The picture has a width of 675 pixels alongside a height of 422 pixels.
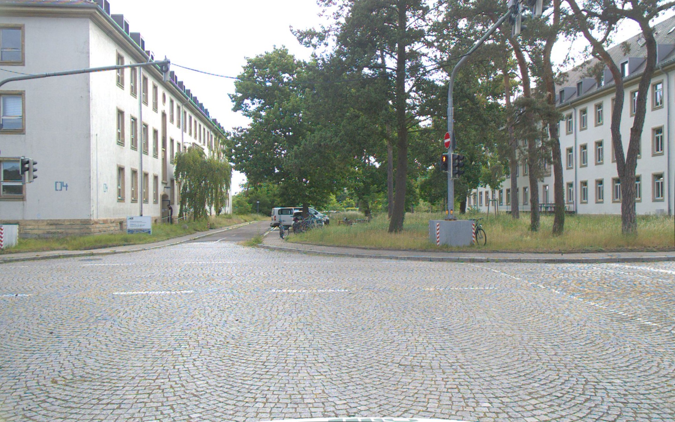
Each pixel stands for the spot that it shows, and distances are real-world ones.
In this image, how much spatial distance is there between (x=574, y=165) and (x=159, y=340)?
58.7 metres

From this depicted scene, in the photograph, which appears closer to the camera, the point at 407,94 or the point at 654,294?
the point at 654,294

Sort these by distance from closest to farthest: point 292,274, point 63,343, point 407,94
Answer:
point 63,343 < point 292,274 < point 407,94

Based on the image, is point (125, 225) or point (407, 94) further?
point (125, 225)

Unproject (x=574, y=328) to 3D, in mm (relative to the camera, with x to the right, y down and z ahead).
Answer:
(3071, 1527, 7518)

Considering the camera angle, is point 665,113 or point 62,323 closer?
point 62,323

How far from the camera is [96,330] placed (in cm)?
766

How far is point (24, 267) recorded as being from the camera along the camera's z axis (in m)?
16.8

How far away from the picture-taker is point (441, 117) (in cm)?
2608

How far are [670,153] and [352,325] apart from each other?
44358 millimetres

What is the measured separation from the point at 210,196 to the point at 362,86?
2700 centimetres

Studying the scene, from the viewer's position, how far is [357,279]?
12.7m

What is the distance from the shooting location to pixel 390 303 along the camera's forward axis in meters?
9.57

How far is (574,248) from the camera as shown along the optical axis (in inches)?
787

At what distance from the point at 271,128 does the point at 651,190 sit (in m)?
31.3

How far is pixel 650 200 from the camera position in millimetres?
46420

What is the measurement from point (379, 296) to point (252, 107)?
34.9m

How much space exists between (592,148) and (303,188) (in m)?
31.4

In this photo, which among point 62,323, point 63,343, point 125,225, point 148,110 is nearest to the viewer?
point 63,343

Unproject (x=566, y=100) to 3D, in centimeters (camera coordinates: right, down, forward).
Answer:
(2470, -1127, 6282)

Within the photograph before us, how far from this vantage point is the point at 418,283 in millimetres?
12039

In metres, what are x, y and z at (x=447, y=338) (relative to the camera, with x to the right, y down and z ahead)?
(1.29, 1.55, 7.03)

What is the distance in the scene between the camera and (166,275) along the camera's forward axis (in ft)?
44.7
